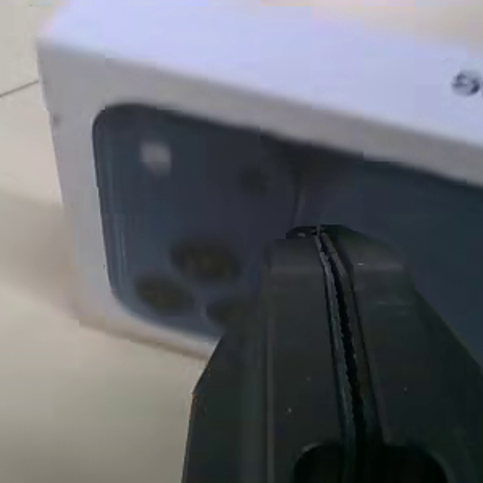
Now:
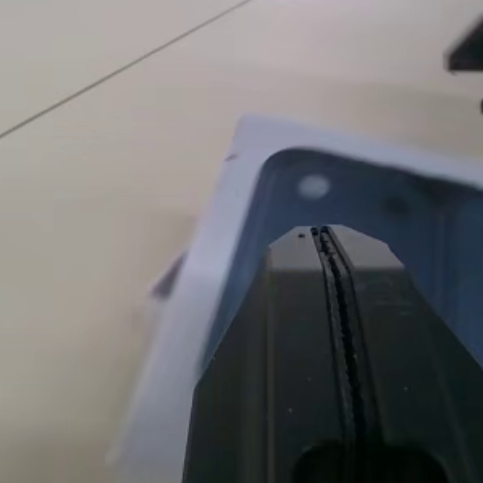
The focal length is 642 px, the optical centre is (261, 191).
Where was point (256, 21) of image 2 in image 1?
[287, 8]
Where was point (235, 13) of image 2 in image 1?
[270, 1]
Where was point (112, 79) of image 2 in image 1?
hidden
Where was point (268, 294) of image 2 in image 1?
on the gripper
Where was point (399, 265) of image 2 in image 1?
on the gripper
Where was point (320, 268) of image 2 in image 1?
on the gripper
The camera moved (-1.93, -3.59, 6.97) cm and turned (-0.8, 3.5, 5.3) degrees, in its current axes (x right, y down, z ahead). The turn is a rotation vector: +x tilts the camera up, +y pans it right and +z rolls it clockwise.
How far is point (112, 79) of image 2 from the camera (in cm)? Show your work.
Match in image 1: hidden, so can't triangulate
Depth: about 31.3 cm
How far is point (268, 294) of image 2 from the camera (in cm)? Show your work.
Match in image 1: it moves with the camera, so can't triangulate
Depth: about 7.3 cm
